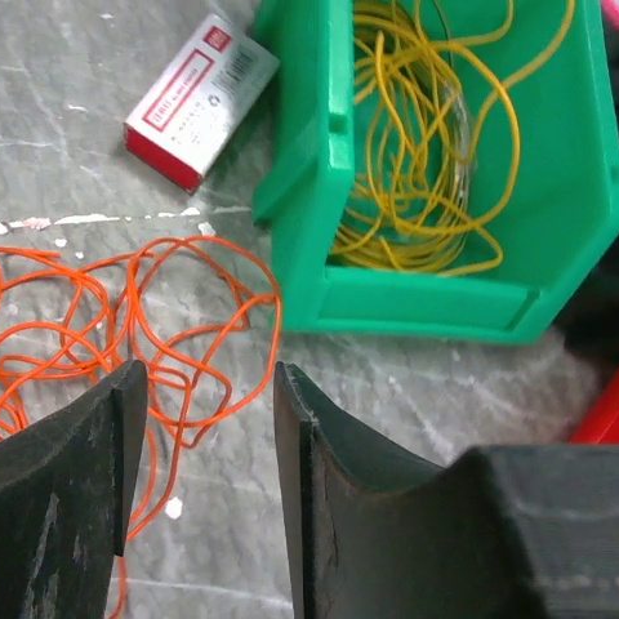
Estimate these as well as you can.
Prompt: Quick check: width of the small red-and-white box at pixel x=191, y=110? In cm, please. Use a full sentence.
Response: The small red-and-white box at pixel x=191, y=110 is roughly 3.7 cm across.

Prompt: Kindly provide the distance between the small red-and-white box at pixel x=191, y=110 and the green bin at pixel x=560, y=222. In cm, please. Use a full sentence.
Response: Measured in 3D, the distance from the small red-and-white box at pixel x=191, y=110 to the green bin at pixel x=560, y=222 is 15.4 cm.

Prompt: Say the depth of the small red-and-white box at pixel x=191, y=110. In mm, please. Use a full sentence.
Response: Looking through the camera, the small red-and-white box at pixel x=191, y=110 is about 229 mm away.

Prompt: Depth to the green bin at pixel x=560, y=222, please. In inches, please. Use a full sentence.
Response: In camera coordinates, the green bin at pixel x=560, y=222 has a depth of 8.6 in.

